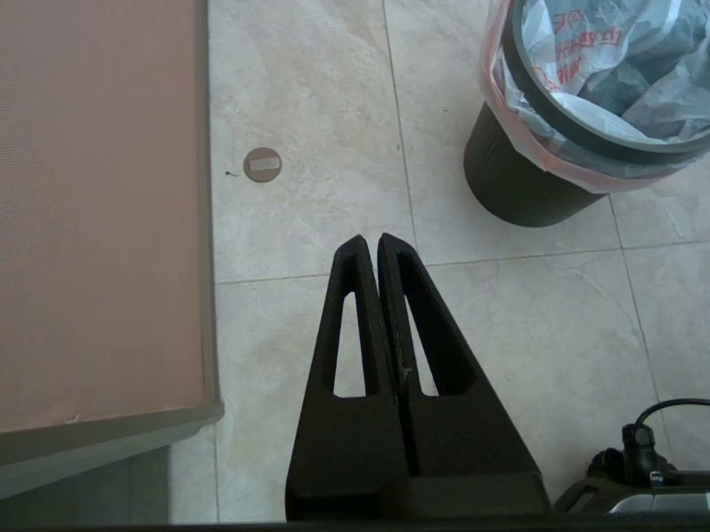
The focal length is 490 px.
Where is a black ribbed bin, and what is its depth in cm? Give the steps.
Location: (532, 198)
Endpoints: (467, 142), (566, 217)
Size in pixels = √((566 - 467)² + (217 - 142)²) = 124 px
Physical size ≈ 17.1 cm
Depth = focal length × physical size / size in pixels = 490 × 17.1 / 124 = 67.6 cm
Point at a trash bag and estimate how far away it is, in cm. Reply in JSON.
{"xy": [634, 58], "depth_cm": 53.4}
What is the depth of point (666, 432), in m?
0.66
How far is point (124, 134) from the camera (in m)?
0.45
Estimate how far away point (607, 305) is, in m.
0.69
